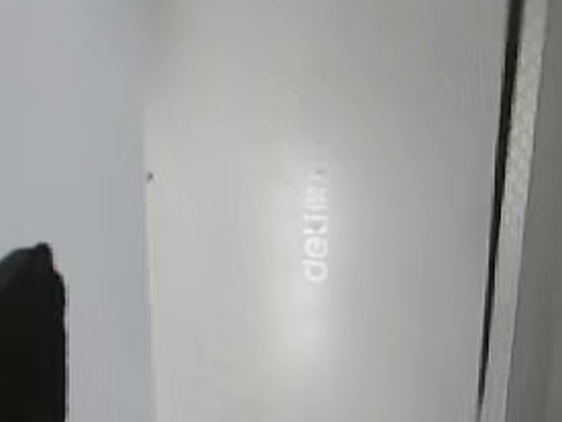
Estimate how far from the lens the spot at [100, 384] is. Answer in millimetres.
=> 245 mm.
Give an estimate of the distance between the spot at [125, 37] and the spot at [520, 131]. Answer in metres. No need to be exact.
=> I get 0.09 m.
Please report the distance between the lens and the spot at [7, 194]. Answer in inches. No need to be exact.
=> Approximately 9 in.
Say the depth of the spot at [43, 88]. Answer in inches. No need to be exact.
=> Around 9 in.
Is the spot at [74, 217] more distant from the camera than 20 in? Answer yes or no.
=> no
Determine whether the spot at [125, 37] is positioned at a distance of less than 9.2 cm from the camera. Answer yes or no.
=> no
